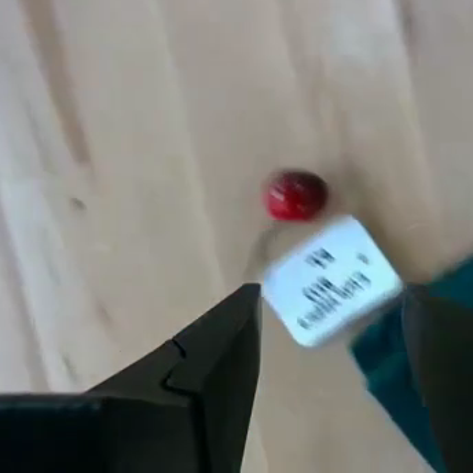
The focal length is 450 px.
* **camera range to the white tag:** 18 centimetres
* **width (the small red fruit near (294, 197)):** 2 centimetres
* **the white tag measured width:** 5 centimetres
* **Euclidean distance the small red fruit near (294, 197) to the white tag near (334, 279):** 4 centimetres
